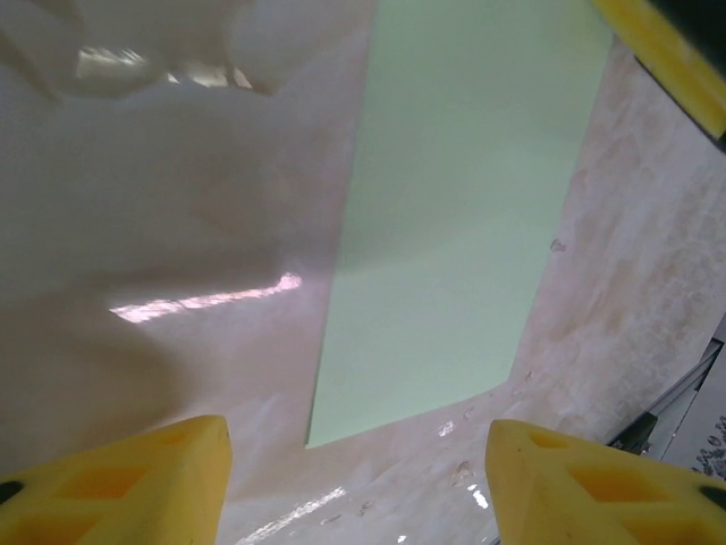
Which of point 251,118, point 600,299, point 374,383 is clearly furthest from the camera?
point 600,299

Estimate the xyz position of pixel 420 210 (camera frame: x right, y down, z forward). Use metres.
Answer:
(0.018, -0.018, 0.121)

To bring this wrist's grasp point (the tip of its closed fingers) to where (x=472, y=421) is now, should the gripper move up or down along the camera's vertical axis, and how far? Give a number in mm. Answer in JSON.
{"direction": "down", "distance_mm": 30}

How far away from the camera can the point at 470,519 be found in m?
0.249

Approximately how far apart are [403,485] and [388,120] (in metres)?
0.145

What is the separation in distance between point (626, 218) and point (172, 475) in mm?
221

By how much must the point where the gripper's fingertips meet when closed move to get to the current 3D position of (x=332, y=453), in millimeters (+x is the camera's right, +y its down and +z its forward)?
(-8, 22, 48)

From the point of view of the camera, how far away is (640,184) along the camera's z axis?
204 millimetres

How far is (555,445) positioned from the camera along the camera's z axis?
0.256ft

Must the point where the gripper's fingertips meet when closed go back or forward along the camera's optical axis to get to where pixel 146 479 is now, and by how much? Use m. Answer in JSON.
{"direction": "back", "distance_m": 0.028}

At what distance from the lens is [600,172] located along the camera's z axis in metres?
0.176

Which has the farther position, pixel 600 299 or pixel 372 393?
pixel 600 299

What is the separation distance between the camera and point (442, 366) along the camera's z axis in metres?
0.162

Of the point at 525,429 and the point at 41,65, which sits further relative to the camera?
the point at 525,429

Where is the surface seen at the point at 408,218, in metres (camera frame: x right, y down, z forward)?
(0.014, -0.015, 0.120)

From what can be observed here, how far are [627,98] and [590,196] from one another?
0.038m

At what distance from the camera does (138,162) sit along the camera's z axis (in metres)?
0.074

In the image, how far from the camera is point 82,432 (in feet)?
0.287

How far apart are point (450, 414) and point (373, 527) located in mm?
56

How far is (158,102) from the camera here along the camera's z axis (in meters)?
0.072

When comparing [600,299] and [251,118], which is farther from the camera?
[600,299]

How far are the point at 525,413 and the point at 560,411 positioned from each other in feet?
0.169

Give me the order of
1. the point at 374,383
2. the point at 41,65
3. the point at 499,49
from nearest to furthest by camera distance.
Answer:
the point at 41,65, the point at 499,49, the point at 374,383

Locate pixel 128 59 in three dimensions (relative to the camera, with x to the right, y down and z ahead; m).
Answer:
(-0.035, -0.033, 0.068)

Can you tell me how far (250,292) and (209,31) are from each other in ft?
0.166

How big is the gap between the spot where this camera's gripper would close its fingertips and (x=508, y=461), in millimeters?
30

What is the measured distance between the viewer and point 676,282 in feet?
1.031
